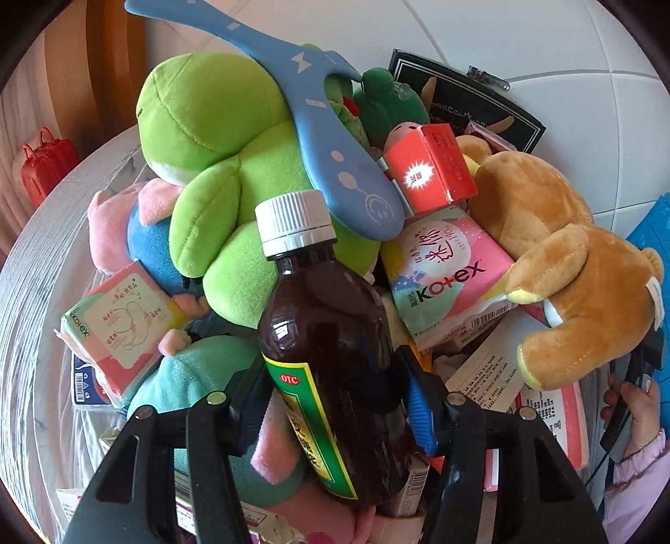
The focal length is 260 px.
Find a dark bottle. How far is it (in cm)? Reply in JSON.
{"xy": [324, 335], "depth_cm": 8.3}
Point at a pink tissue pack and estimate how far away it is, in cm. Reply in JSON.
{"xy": [115, 329], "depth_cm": 11.0}
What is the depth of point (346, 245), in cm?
13.3
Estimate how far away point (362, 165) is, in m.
0.13
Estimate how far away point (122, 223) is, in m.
0.15
